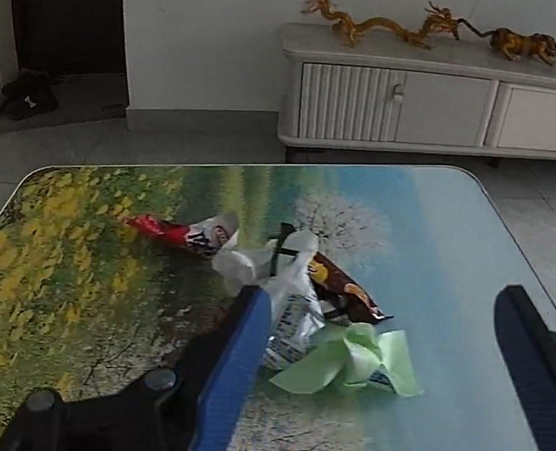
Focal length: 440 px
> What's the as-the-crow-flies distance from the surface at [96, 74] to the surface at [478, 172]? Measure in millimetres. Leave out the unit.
1891
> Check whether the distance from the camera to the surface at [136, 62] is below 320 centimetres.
yes
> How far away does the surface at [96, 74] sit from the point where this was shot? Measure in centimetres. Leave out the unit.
206.1
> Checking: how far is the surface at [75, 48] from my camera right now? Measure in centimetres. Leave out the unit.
197.7
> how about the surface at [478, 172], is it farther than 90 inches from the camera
no
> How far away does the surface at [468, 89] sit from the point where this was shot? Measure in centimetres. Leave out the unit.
112.8
